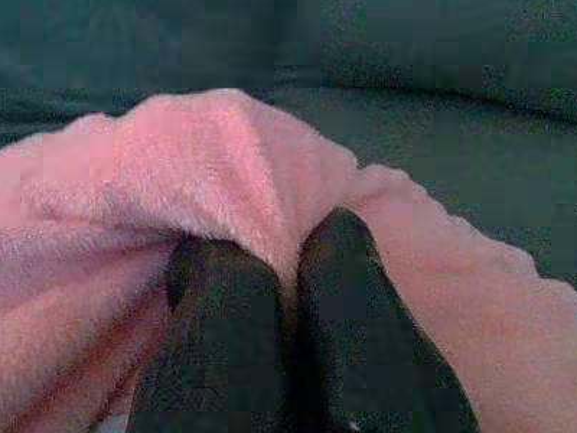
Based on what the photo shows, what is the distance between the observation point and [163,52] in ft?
2.02

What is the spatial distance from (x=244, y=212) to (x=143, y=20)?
1.872ft

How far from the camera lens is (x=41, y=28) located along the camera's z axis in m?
0.58

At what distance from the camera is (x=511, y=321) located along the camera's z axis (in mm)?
114

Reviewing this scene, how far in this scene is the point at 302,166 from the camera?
0.10 m

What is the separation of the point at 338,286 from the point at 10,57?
61.8cm

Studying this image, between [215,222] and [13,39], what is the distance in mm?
598

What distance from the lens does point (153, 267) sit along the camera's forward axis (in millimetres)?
95

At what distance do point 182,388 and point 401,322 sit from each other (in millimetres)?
26

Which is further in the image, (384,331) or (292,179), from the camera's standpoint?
(292,179)

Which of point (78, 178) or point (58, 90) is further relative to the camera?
point (58, 90)

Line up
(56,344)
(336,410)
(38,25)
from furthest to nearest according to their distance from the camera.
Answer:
(38,25), (56,344), (336,410)

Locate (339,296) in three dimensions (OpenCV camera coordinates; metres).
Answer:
(0.006, 0.009, 0.071)

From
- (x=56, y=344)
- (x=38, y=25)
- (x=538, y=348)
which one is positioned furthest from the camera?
(x=38, y=25)

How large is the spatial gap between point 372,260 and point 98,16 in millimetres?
585

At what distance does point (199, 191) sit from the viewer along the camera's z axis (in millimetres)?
84

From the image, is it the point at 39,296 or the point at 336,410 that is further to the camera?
the point at 39,296

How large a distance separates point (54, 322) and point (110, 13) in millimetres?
566

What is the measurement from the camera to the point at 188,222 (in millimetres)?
84

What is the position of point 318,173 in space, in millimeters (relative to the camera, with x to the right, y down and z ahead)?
(5, -7, 101)

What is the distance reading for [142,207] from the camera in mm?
87

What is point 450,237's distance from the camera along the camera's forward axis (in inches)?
5.46

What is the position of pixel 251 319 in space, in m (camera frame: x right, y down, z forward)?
(-0.004, 0.012, 0.066)
